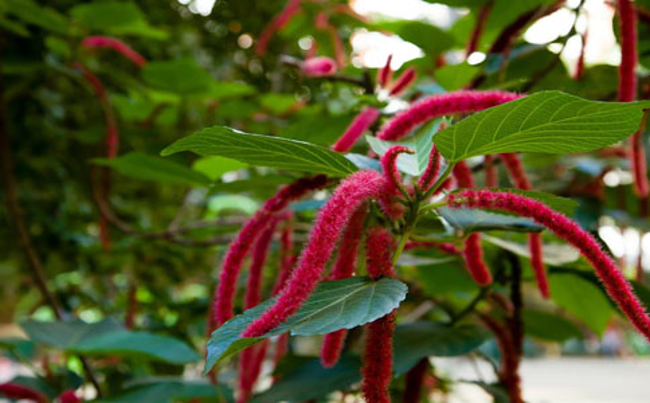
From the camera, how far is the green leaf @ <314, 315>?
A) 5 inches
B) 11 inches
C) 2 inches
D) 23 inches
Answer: D
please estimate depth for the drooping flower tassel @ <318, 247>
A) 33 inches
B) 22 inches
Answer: B
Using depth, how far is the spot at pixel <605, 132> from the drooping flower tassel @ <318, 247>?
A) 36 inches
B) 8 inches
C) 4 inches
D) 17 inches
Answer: B
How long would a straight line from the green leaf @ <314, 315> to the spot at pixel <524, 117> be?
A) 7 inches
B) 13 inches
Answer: A
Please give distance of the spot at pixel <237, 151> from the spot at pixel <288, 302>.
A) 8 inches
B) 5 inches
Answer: B
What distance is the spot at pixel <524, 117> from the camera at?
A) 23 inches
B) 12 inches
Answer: A
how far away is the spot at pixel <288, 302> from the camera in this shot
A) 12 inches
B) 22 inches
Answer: B
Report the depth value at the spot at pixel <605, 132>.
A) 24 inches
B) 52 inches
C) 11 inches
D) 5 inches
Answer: A
